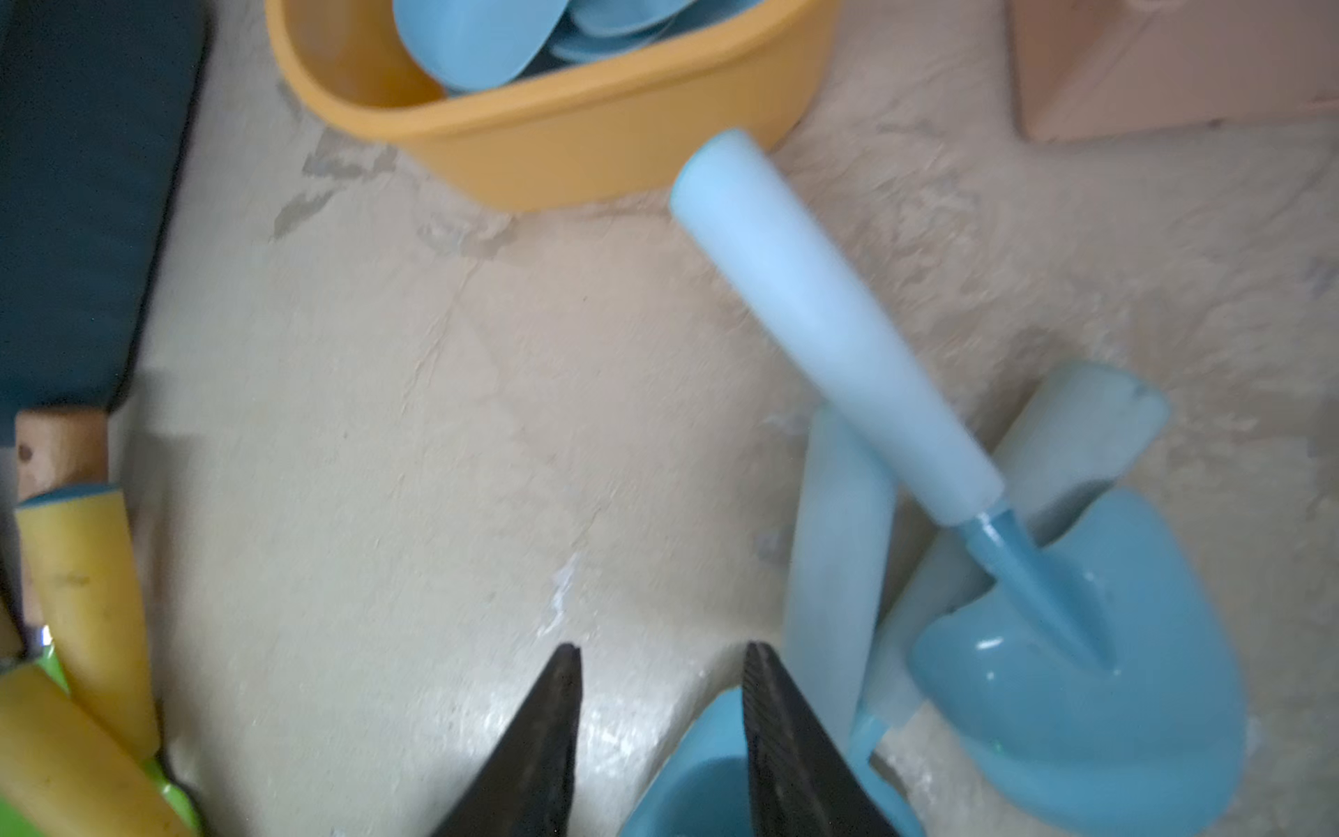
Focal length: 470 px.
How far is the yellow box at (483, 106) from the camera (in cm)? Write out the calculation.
True size ≈ 13.8 cm
Edges: (307, 106), (807, 106)
Size in the image = 807 - 307 = 500 px
Distance from the camera = focal length * true size / size in the image = 470 * 13.8 / 500 = 13.0 cm
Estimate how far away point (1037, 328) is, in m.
0.141
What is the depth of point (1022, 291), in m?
0.143
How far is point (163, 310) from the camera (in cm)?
21.8
